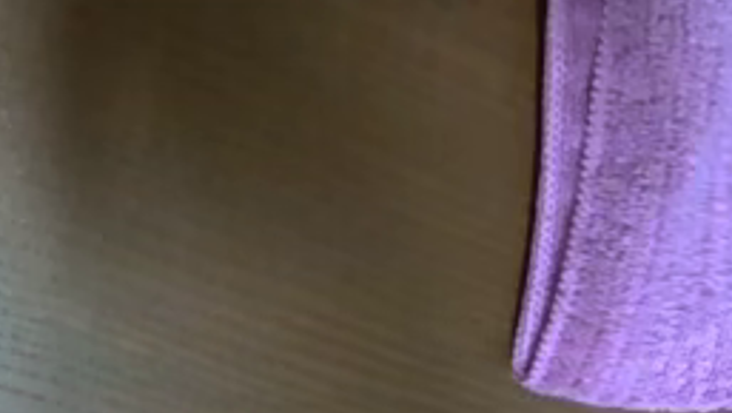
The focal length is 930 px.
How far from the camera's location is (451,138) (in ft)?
0.771

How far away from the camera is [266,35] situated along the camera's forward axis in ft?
0.709

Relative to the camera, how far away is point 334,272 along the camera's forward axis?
0.748 feet

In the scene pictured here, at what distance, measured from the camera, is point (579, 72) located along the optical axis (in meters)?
0.244

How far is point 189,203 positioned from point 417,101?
61mm

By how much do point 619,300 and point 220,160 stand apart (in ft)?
0.376

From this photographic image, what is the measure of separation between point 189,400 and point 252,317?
0.99 inches

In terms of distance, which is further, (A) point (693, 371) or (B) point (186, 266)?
(A) point (693, 371)

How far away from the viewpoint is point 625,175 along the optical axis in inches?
9.83

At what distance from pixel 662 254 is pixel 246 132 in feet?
0.390

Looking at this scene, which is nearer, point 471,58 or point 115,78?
point 115,78

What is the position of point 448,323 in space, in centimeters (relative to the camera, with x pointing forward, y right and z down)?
(24.1, 2.1, 3.0)

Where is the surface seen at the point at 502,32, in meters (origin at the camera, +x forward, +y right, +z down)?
(0.237, 0.033, -0.043)

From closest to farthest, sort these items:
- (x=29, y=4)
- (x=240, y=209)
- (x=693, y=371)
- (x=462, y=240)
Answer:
(x=29, y=4) → (x=240, y=209) → (x=462, y=240) → (x=693, y=371)

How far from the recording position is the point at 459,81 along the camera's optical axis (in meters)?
0.234

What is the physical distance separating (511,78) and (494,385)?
0.080 m

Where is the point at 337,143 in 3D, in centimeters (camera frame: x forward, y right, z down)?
(22.5, -0.7, -1.5)

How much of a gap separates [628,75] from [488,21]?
0.134 feet

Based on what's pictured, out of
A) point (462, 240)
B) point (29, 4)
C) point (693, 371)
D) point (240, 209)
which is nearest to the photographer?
point (29, 4)

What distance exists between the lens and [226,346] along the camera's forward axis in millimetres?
221

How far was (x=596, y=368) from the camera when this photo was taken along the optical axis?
25.5 centimetres

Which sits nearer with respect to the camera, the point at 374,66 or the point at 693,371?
the point at 374,66

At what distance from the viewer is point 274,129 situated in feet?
0.718
